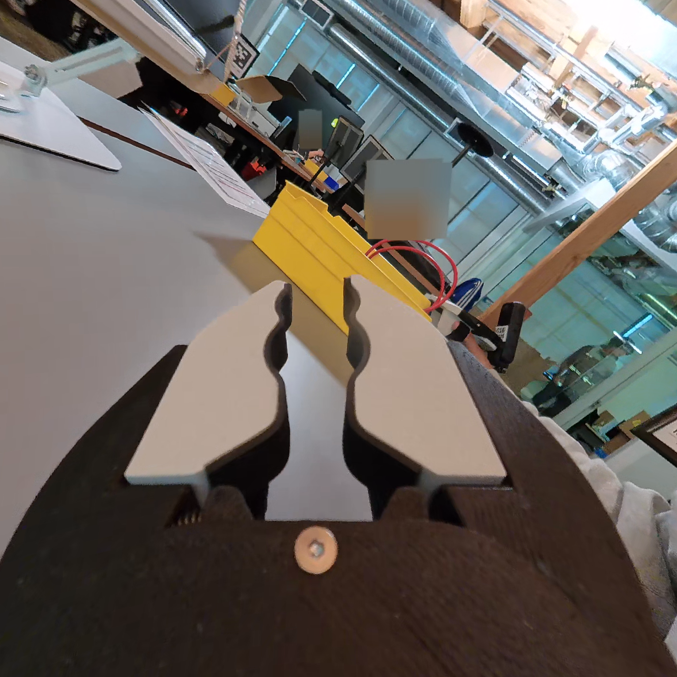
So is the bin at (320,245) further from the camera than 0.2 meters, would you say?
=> Yes.
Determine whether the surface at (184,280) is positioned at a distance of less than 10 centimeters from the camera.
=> No.
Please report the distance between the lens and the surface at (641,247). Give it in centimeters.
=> 371.8 centimeters.
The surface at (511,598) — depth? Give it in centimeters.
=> 5.0 centimeters.
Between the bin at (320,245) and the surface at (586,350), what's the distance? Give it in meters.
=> 5.613 meters.
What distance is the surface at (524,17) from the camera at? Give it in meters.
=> 3.673 meters.
